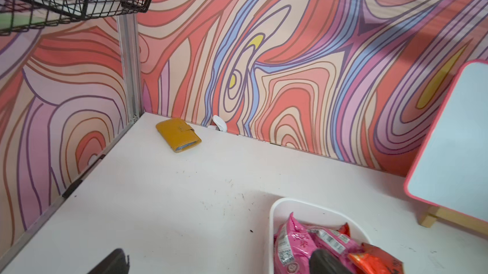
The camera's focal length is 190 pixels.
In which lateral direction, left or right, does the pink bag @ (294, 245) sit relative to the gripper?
To center on the pink bag @ (294, 245), the arm must translate right.
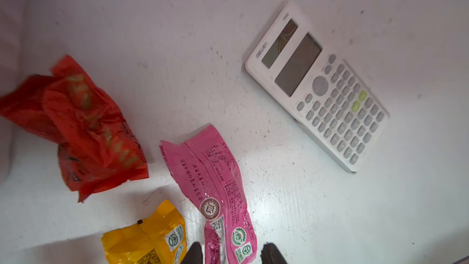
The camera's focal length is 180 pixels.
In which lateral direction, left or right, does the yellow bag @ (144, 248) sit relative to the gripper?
To center on the yellow bag @ (144, 248), the arm must translate left.
